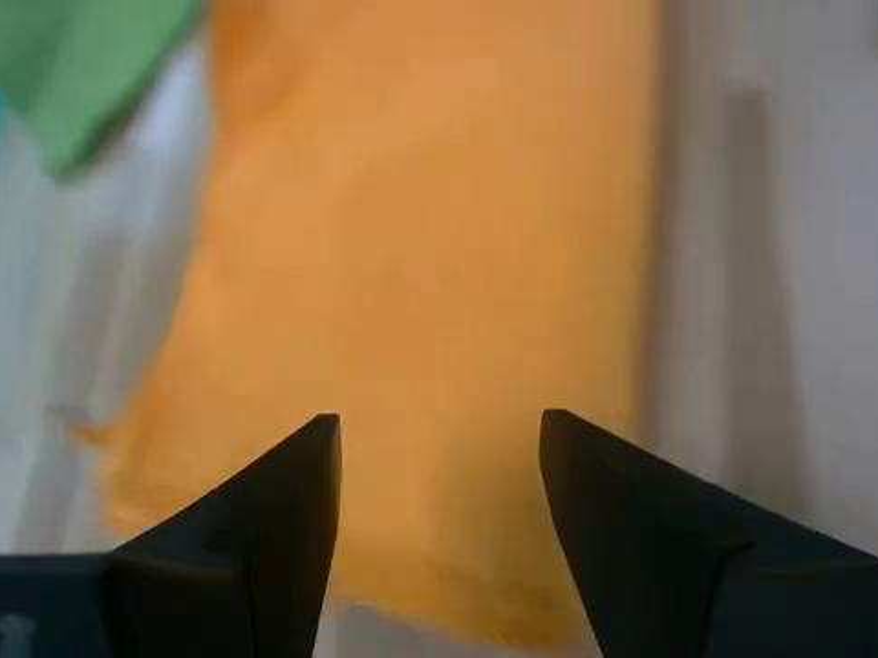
<question>Report the depth value at the green towel seen at (70,53). Report lengths in inches. Answer in JSON.</question>
<answer>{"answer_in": 13.2}</answer>
<question>The orange towel seen at (416,282) closer than 5 inches to the fingertips? Answer in JSON.</question>
<answer>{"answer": true}</answer>
<question>Which way should the end effector shift to line up with the green towel seen at (70,53), left or right? Answer in JSON.</question>
<answer>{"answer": "left"}</answer>
